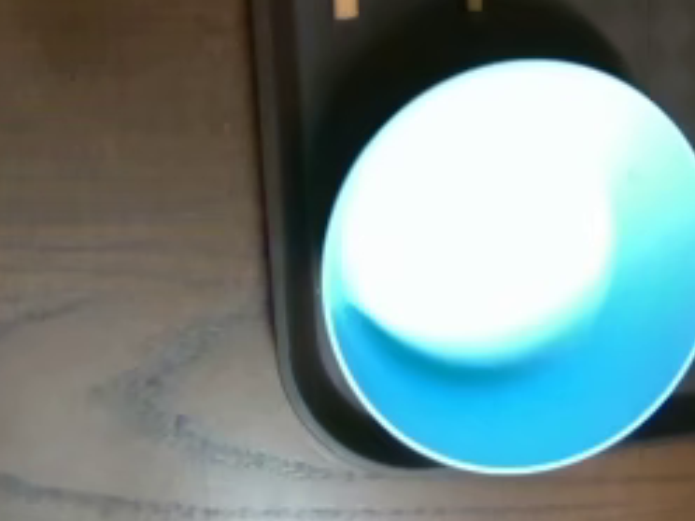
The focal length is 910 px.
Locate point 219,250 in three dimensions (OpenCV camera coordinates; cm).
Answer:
(-4.1, -0.3, 29.2)

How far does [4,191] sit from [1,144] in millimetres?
15

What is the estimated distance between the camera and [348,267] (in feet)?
0.96

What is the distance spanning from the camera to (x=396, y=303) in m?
0.30

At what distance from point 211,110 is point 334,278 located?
69mm

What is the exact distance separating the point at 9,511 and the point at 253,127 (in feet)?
0.49

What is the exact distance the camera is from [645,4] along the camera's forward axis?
1.005ft

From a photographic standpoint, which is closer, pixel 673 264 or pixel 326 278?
pixel 326 278

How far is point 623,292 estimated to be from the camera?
296 millimetres

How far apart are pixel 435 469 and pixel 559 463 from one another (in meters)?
0.06

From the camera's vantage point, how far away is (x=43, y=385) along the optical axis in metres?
0.29

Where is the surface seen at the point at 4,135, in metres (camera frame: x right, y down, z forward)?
(-0.105, -0.038, 0.276)

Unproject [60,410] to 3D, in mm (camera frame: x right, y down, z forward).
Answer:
(-93, 49, 290)

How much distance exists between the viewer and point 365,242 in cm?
29.4

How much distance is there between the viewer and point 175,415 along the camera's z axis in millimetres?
297

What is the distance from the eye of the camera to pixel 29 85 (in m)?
0.28

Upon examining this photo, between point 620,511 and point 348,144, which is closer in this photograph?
point 348,144

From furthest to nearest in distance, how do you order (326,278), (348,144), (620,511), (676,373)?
(620,511)
(348,144)
(676,373)
(326,278)

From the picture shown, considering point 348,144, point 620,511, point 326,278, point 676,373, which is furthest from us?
point 620,511

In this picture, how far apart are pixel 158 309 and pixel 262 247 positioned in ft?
0.13

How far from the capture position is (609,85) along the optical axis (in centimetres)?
25.8

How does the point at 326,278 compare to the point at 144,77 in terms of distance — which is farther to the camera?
the point at 144,77

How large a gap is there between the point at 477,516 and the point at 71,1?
0.22m
